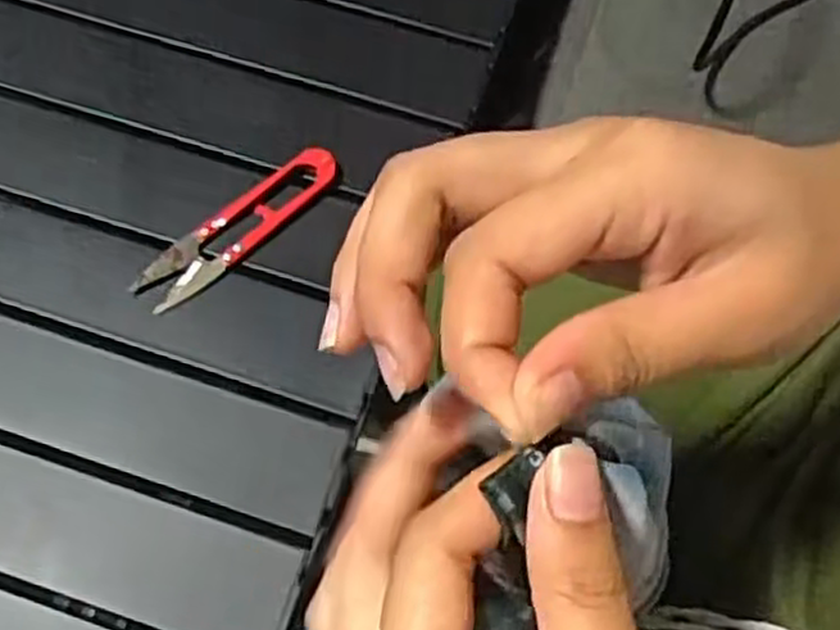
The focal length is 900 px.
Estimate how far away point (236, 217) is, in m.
0.456
